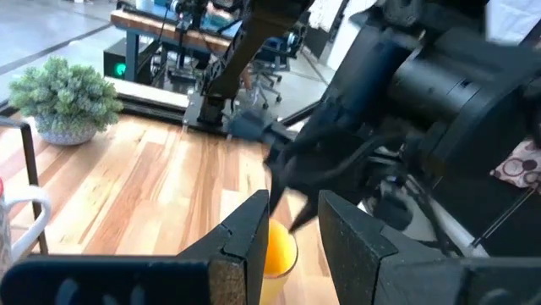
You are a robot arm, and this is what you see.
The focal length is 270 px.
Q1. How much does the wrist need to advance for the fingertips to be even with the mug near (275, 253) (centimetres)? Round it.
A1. approximately 18 centimetres

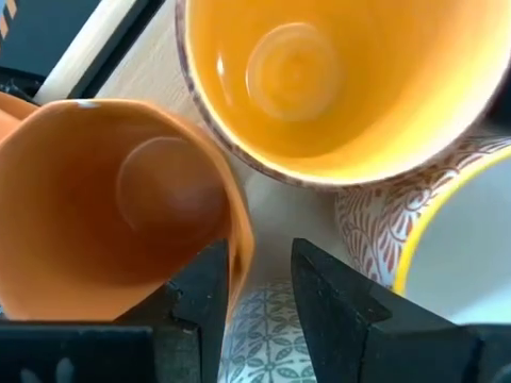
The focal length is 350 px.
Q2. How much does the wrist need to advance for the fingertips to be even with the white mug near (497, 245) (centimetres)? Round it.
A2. approximately 4 centimetres

